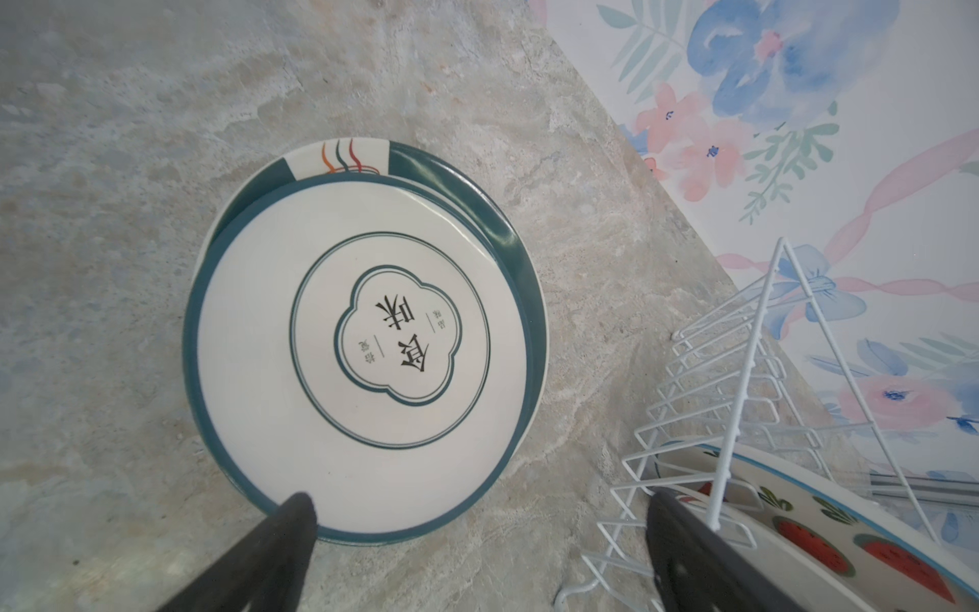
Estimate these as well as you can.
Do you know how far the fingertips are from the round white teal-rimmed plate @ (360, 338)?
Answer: 11.4 centimetres
